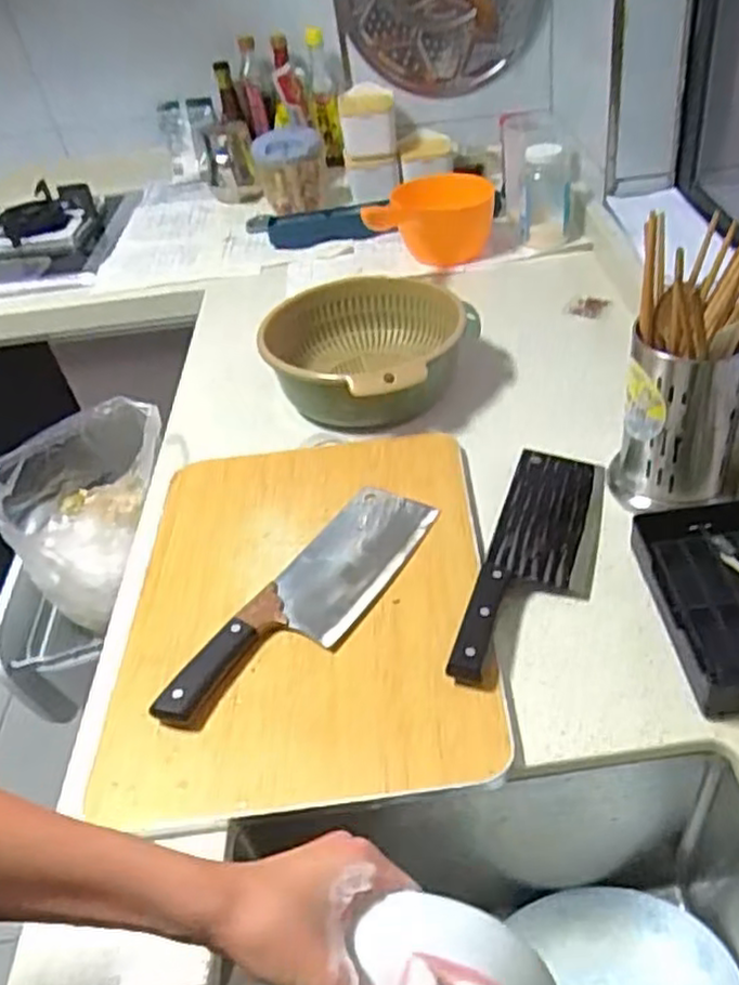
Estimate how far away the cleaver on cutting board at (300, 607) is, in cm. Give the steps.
Edges: (183, 729), (416, 502)
Real size ~ 27.2 cm
Size in the image = sqrt((416 - 183)**2 + (729 - 502)**2) = 325 px
Focal length ~ 750 px
Depth = focal length * real size / size in the image = 750 * 27.2 / 325 = 62.8 cm
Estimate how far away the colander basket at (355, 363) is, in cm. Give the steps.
Edges: (257, 334), (479, 334)
Real size ~ 25.9 cm
Size in the image = 479 - 257 = 222 px
Depth = focal length * real size / size in the image = 750 * 25.9 / 222 = 87.5 cm
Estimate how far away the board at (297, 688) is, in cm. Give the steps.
Edges: (96, 744), (513, 742)
Real size ~ 36.2 cm
Size in the image = sqrt((513 - 96)**2 + (744 - 742)**2) = 417 px
Depth = focal length * real size / size in the image = 750 * 36.2 / 417 = 65.1 cm
